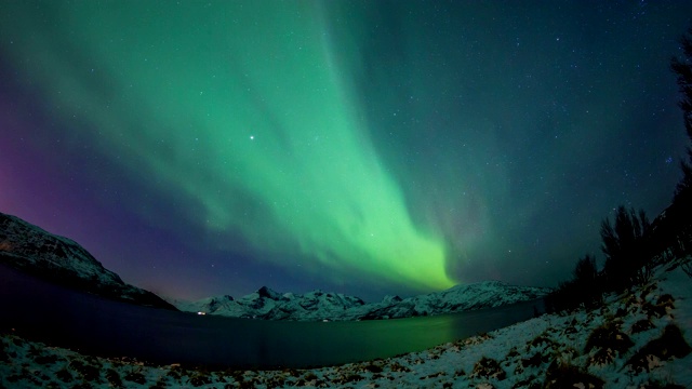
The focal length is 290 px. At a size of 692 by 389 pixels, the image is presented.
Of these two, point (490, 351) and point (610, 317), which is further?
point (490, 351)

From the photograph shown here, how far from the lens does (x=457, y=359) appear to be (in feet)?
57.4

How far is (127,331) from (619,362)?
8281cm

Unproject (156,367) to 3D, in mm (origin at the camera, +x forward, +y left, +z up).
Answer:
(17938, 11932, -10913)

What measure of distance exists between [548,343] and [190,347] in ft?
203

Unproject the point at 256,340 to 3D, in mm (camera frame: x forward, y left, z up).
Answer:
(78000, 24391, -40061)

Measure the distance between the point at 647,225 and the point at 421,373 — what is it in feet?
71.9

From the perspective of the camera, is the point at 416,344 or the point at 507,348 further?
the point at 416,344

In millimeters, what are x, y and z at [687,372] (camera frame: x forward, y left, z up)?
(5281, -6316, -3293)

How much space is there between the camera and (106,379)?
42.4 feet

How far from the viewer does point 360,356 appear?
48.7 m

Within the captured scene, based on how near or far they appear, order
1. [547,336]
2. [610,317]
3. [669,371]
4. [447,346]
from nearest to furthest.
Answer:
[669,371]
[610,317]
[547,336]
[447,346]

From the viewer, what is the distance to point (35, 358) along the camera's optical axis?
1274 centimetres

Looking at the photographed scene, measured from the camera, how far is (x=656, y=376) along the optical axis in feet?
18.3

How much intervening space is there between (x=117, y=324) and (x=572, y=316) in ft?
307

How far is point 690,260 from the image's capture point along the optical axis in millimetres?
10430

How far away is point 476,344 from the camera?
22078 mm

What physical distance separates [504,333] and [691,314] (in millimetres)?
20021

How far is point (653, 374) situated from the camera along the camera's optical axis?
5680 millimetres

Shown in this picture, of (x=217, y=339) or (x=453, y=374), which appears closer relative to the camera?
(x=453, y=374)

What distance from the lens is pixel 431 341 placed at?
203ft

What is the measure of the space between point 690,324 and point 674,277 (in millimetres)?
5818

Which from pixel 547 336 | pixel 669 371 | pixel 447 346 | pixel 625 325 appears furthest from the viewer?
pixel 447 346
